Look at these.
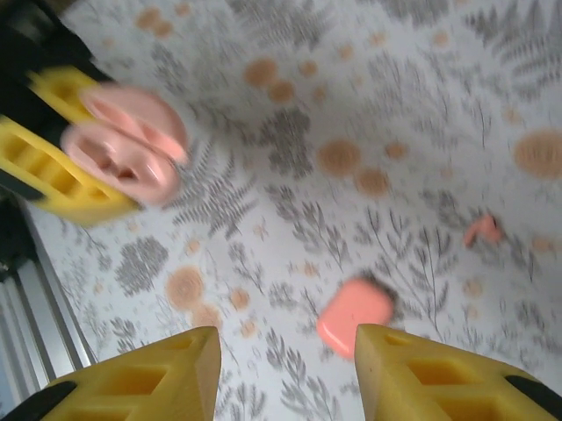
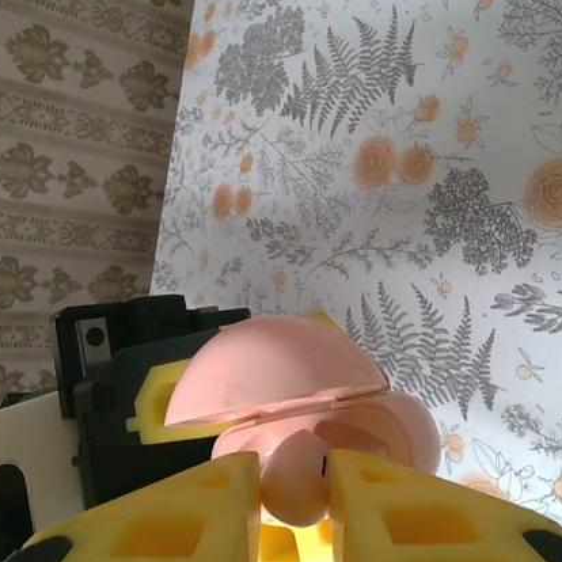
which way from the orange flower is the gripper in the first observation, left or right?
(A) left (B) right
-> (B) right
